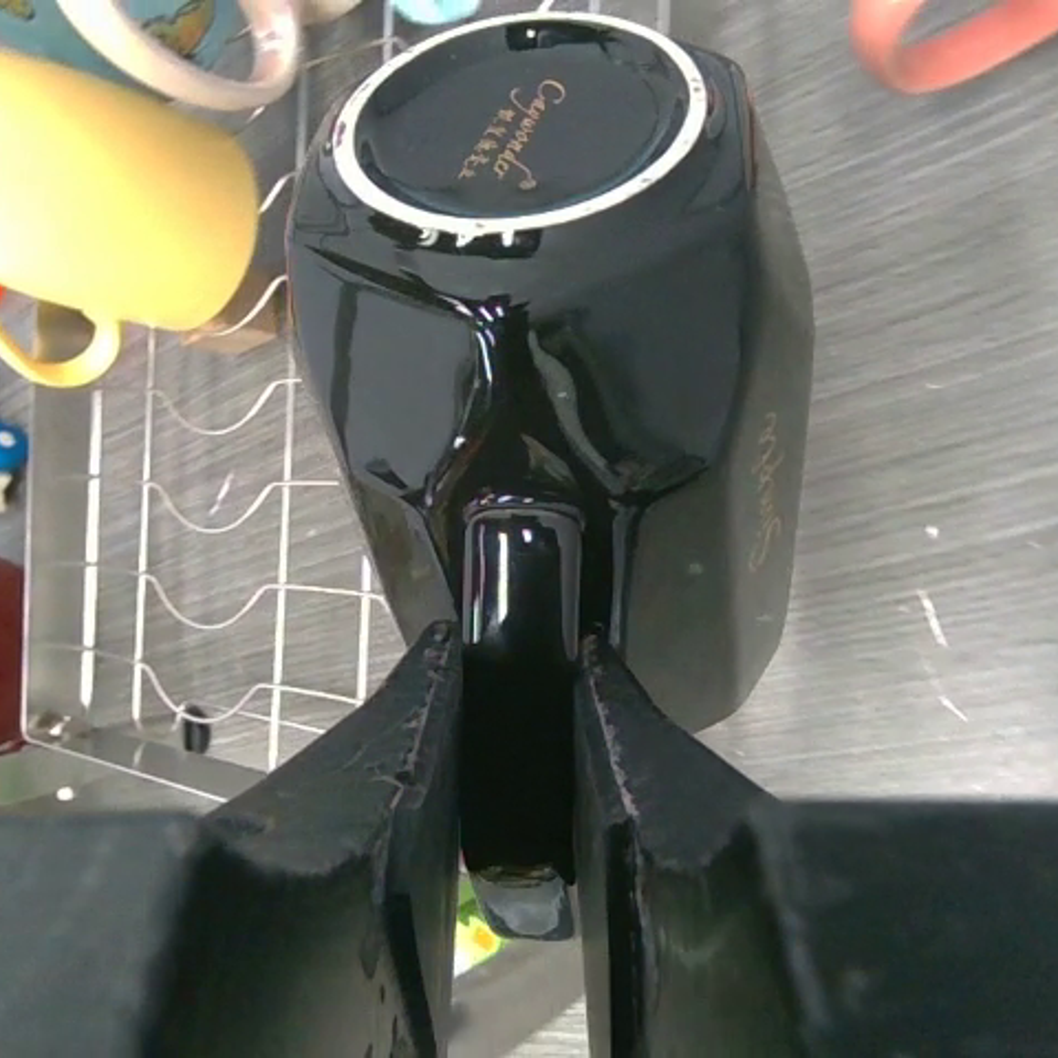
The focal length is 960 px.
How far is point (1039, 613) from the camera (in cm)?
25.9
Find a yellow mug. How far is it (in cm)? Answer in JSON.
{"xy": [58, 188], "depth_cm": 30.0}
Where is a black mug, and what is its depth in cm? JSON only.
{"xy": [552, 274], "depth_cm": 10.8}
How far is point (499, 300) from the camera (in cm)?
10.7
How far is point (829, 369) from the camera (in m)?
0.290
